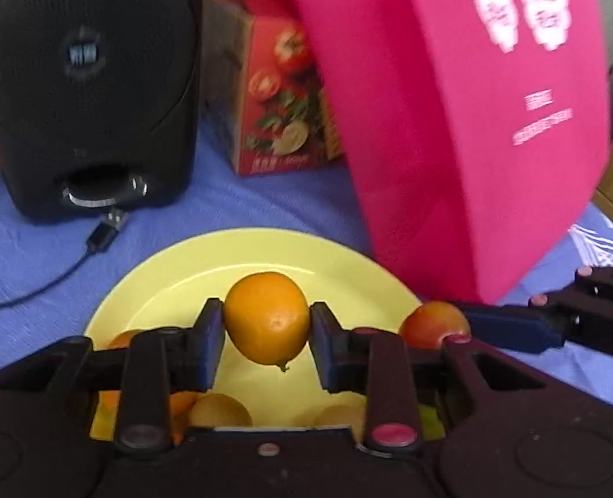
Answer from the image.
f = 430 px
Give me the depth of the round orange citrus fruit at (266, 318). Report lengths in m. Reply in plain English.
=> I'd estimate 0.134 m.
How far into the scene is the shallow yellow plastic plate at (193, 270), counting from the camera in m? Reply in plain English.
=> I'd estimate 0.237 m.
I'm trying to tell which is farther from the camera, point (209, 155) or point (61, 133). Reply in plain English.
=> Point (209, 155) is further away.
